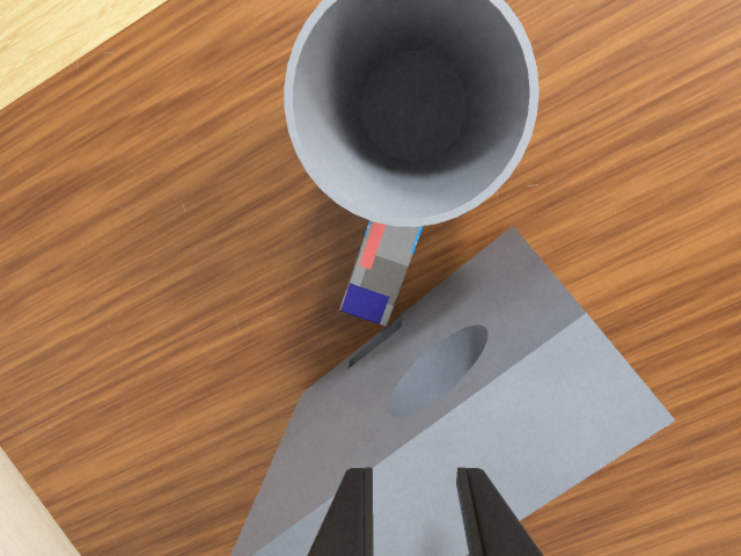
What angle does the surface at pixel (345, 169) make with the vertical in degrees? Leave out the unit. 7
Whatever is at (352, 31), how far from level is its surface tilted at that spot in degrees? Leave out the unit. 83
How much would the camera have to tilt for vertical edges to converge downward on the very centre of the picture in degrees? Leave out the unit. 16
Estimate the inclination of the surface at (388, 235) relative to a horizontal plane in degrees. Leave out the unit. 0
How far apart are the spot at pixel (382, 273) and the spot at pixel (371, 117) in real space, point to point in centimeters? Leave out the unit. 8.2
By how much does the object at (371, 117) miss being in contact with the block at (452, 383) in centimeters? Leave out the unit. 3.9
